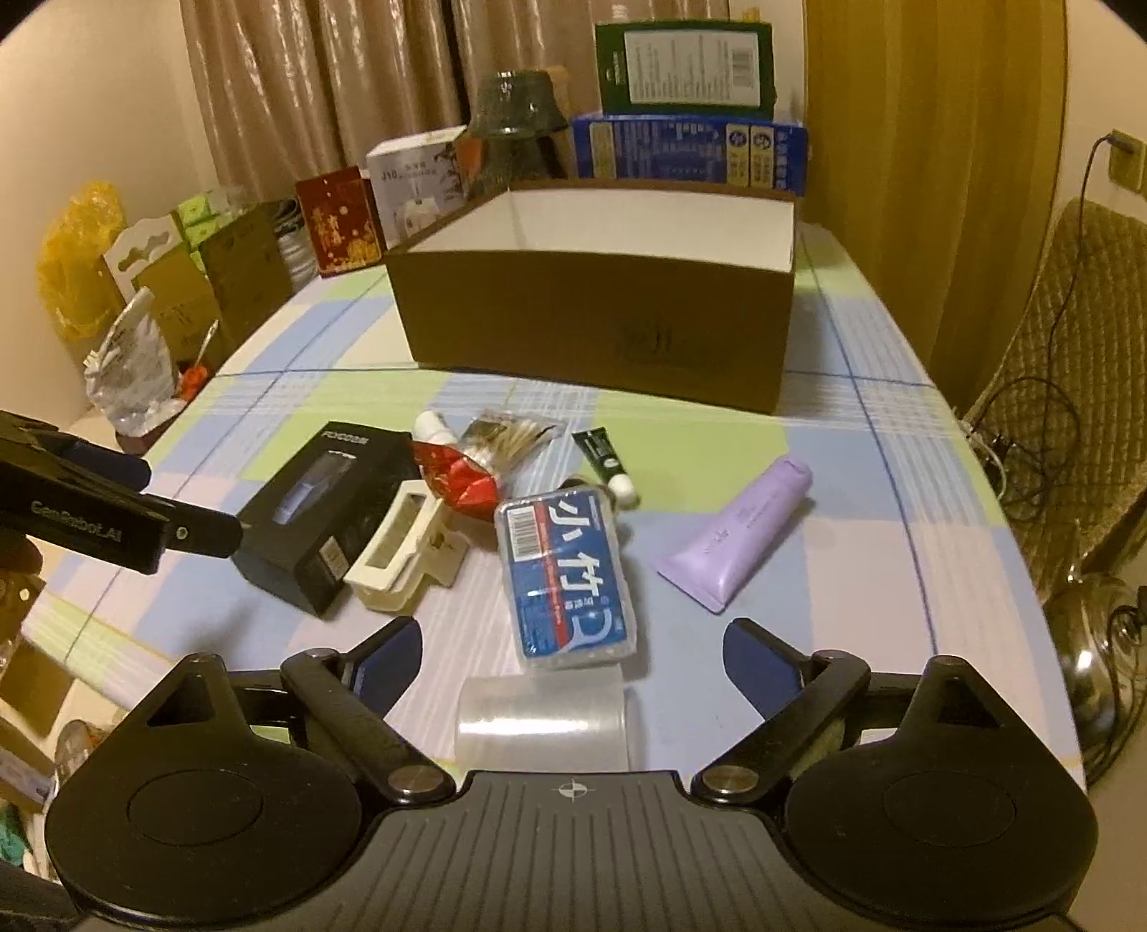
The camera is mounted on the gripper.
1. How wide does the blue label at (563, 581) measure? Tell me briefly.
Maybe 4.8 centimetres.
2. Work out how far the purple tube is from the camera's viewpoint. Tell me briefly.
Roughly 28.1 centimetres from the viewpoint.
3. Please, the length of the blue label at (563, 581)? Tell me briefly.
Approximately 7.4 centimetres.
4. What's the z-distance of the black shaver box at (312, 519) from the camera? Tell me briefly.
About 28.9 centimetres from the camera.
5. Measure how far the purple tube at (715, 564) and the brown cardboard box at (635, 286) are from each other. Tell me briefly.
About 20.1 centimetres.
